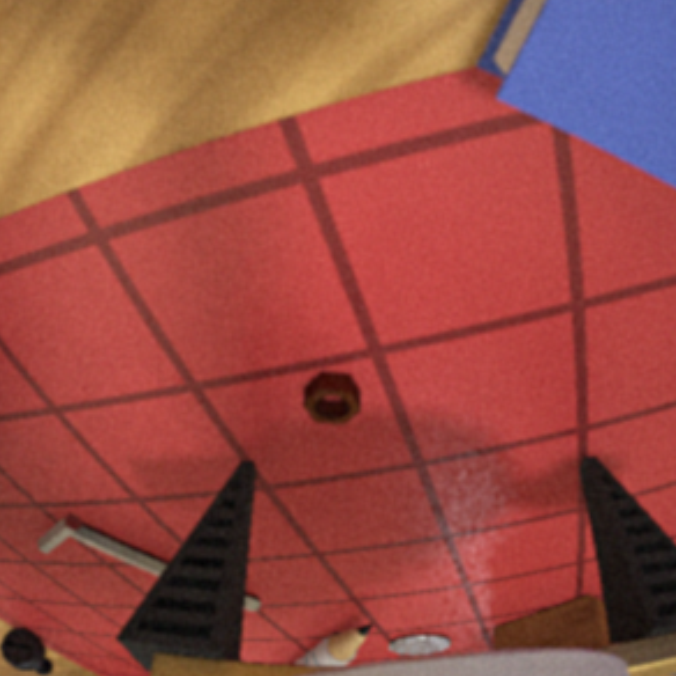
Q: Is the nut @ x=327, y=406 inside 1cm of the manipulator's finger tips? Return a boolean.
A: False
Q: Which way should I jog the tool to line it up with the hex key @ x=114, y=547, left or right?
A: Left
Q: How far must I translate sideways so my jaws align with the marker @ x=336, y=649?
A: Left by 2cm
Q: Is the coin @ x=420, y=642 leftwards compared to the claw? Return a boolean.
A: False
